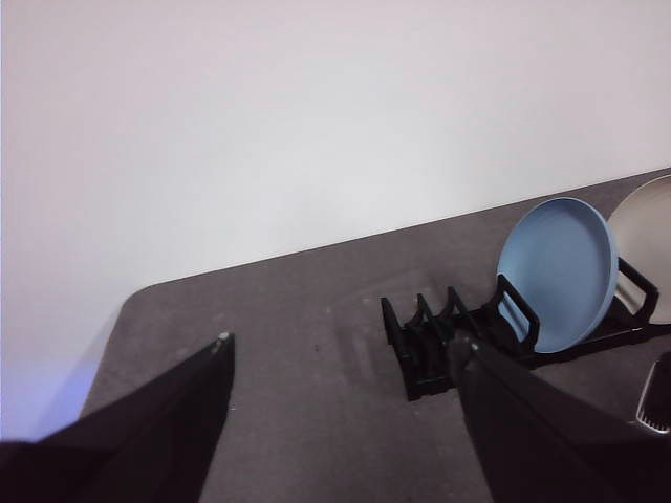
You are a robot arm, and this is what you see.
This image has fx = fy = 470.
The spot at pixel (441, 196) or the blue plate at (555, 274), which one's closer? The blue plate at (555, 274)
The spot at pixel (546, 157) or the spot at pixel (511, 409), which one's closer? The spot at pixel (511, 409)
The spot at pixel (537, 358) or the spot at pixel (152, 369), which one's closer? The spot at pixel (537, 358)
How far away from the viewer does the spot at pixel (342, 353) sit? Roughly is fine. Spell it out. Six hundred ninety-two millimetres
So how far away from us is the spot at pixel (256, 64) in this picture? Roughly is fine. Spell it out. Seven hundred sixty-seven millimetres
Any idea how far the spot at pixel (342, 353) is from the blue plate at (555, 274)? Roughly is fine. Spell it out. Three hundred ten millimetres
